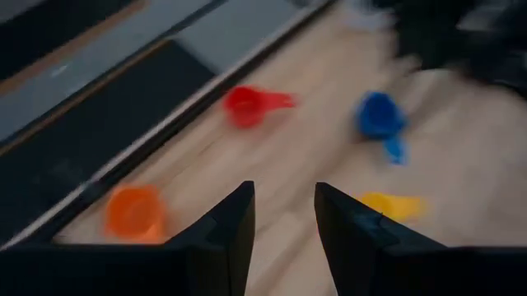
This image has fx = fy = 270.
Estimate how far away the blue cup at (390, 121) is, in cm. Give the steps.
Real size ≈ 7.2 cm
Endpoints: (375, 139), (401, 111)
Apparent size = √((401 − 375)² + (139 − 111)²) = 38 px
Distance = focal length × real size ÷ apparent size = 270 × 7.2 ÷ 38 = 51.2 cm
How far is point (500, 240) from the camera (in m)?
0.47
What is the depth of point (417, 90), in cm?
57.6
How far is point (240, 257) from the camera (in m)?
0.07
